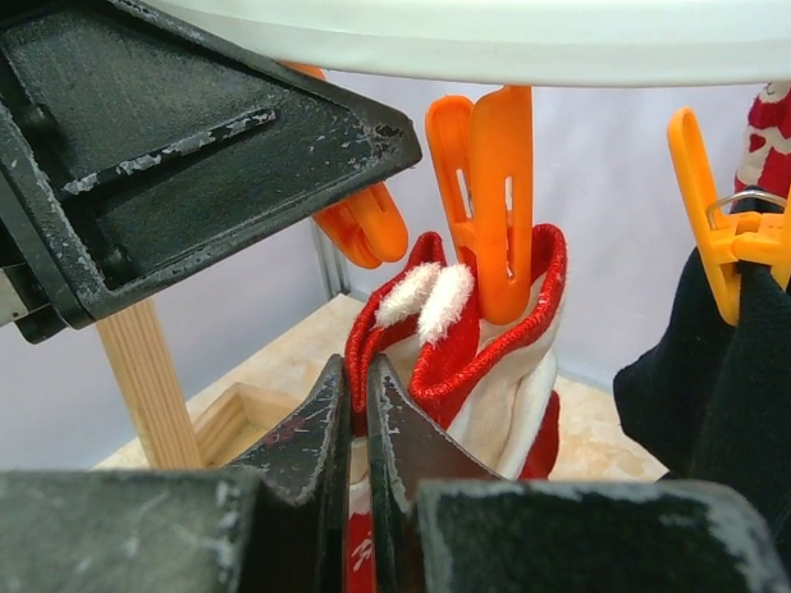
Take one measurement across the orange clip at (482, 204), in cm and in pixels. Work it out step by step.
True size ~ 2.0 cm
Edges: (443, 204), (531, 204)
Size in pixels = 531 - 443 = 88 px
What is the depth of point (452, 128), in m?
0.120
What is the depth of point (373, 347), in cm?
13.7
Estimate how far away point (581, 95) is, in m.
0.519
